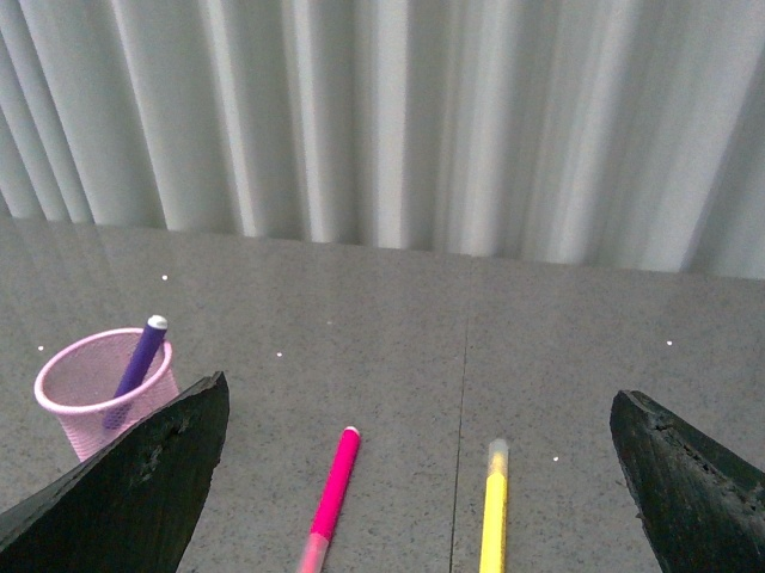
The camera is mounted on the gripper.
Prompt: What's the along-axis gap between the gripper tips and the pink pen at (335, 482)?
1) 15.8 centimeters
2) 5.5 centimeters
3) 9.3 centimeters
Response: 1

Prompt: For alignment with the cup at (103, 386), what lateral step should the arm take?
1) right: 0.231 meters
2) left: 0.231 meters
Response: 2

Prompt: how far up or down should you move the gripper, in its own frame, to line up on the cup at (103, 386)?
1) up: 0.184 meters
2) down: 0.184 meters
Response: 2

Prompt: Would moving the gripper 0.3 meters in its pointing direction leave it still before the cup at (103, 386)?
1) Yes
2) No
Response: 2

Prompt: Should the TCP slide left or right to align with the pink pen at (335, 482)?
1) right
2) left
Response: 2

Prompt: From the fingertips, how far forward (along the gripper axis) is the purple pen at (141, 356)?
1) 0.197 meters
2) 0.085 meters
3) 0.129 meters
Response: 1

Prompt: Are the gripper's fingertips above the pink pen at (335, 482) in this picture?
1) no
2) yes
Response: 2

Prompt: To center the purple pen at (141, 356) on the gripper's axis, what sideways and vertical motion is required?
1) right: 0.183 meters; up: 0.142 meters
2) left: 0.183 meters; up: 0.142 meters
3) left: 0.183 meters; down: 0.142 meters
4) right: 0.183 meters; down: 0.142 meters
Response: 3

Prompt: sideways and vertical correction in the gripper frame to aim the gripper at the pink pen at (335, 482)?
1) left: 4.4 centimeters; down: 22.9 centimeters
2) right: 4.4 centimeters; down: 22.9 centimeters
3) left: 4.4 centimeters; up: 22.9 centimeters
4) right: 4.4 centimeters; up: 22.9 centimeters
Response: 1

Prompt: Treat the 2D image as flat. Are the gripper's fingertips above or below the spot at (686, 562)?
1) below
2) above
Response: 2

